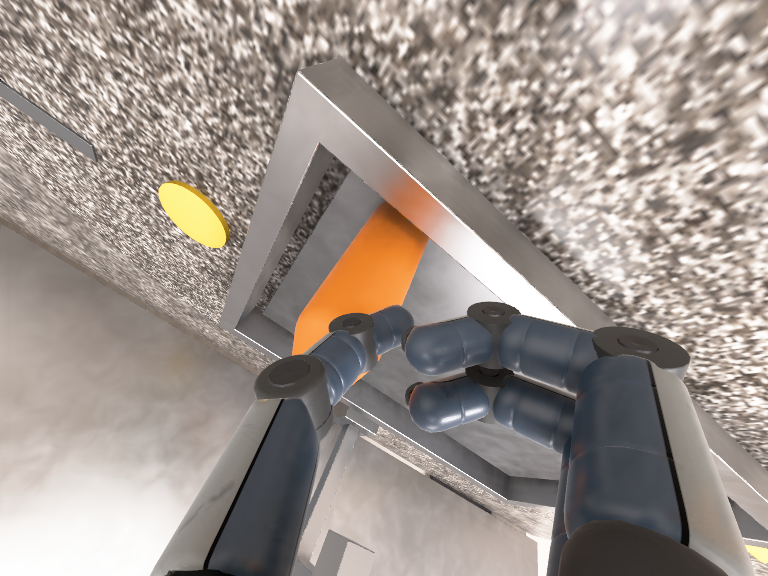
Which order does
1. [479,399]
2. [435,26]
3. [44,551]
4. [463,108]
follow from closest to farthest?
1. [479,399]
2. [435,26]
3. [463,108]
4. [44,551]

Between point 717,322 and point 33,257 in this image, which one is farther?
point 33,257

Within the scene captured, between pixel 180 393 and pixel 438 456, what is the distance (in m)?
0.649

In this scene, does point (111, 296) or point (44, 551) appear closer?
point (44, 551)

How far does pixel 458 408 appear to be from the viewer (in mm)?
87

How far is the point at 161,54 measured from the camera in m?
0.251

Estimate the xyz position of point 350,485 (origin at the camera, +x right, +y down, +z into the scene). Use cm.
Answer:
(-9.9, 58.5, 81.4)

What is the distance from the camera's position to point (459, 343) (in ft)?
0.259

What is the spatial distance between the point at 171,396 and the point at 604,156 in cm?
91.2

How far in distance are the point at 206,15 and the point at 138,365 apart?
76.4 cm

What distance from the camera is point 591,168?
20.0cm

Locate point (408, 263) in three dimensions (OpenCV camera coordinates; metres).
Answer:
(0.019, -0.019, 0.212)

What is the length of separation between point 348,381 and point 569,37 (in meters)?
0.224

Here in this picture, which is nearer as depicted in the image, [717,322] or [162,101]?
[717,322]

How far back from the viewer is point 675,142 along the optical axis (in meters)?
0.175

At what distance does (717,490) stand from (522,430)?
0.163ft

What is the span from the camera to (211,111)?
0.898 feet

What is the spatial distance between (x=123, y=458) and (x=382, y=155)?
0.834 meters

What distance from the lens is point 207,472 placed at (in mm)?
658

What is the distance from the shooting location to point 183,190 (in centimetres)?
35.9

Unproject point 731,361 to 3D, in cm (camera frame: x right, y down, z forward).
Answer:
(34.0, 7.2, 26.9)

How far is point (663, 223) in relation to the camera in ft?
0.683

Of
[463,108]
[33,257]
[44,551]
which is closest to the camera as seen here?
[463,108]
